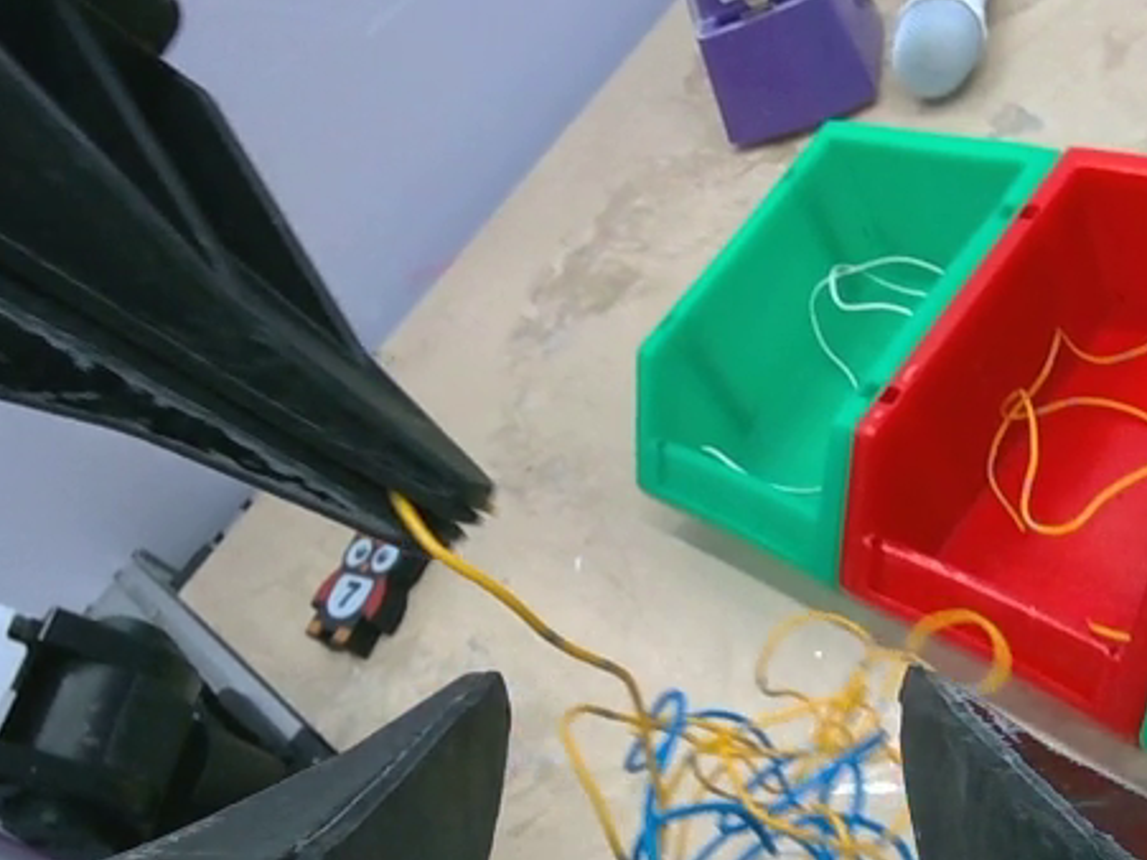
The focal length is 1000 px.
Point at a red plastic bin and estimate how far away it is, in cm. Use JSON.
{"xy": [1125, 253], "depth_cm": 37.6}
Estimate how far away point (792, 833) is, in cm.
36.2
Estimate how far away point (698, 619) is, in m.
0.436
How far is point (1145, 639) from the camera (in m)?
0.285
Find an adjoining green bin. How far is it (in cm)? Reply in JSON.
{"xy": [746, 408], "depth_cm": 46.2}
